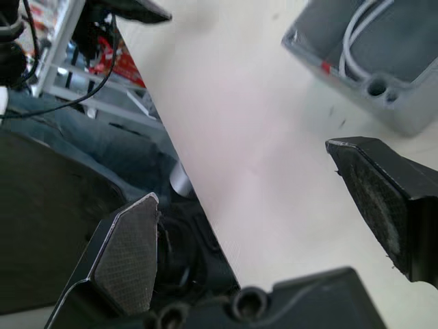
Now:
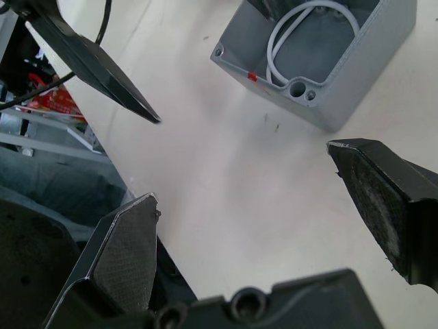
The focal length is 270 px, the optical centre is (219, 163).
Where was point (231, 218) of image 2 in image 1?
[280, 211]
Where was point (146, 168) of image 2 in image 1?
[200, 147]
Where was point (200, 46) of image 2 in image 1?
[269, 25]
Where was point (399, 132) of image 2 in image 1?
out of view
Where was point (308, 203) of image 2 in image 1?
hidden
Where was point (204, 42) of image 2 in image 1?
[275, 23]
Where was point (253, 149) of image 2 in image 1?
[313, 142]
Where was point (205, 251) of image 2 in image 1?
[249, 237]
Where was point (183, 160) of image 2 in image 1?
[237, 144]
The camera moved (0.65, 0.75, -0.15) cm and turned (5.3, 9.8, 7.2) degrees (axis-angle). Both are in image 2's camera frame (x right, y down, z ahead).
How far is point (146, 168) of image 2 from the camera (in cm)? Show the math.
In image 1: (200, 147)
Lens distortion: small
With the camera's turn undone = (200, 147) rotated by (-5.3, -9.8, -7.2) degrees = (152, 177)
Shift in y = 177 - 168 = 9 px, too small to triangulate
Estimated depth ≈ 23.6 cm
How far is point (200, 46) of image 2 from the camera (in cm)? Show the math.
In image 1: (269, 25)
Lens distortion: small
With the camera's turn undone = (269, 25) rotated by (-5.3, -9.8, -7.2) degrees = (206, 54)
Shift in y = 54 - 46 = 8 px, too small to triangulate
Estimated depth ≈ 25.3 cm
